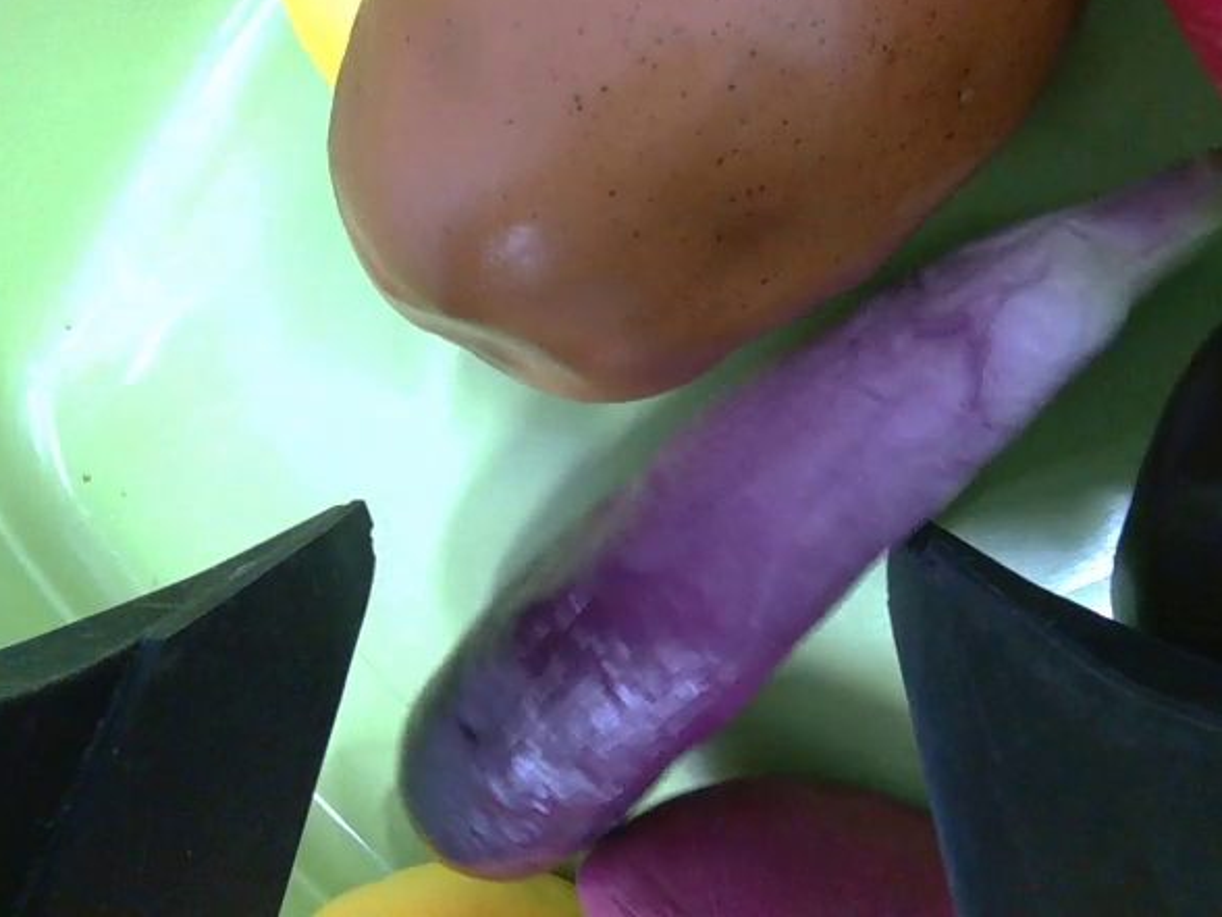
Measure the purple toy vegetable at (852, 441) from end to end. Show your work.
Physical size: about 13.9 cm
Edges: (422, 833), (1137, 183)
Size in the image = sqrt((1137 - 422)^2 + (833 - 183)^2) = 966 px
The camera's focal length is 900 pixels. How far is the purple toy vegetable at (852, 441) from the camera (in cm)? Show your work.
Distance = focal length * physical size / size in the image = 900 * 13.9 / 966 = 13.0 cm
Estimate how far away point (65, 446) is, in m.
0.211
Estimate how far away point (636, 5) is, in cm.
7.7
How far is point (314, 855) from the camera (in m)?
0.230
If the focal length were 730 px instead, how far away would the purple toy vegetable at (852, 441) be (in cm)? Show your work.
Distance = focal length * physical size / size in the image = 730 * 13.9 / 966 = 10.5 cm
